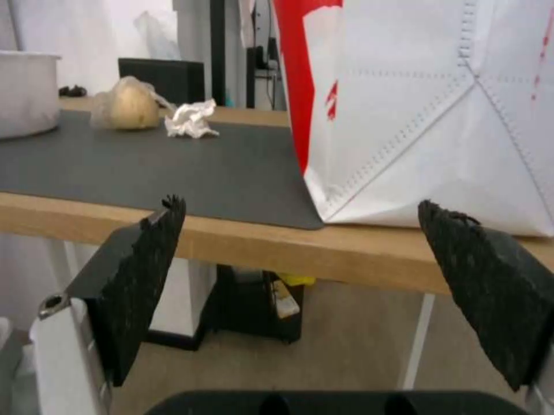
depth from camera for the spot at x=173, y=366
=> About 112.2cm
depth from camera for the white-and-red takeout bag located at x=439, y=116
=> About 20.9cm
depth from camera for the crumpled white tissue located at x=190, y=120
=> About 49.8cm
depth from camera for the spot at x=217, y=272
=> About 132.8cm
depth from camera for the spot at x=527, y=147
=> About 20.8cm
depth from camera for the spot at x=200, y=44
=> About 102.3cm
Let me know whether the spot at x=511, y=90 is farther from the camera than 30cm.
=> No
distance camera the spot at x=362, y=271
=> About 21.2cm
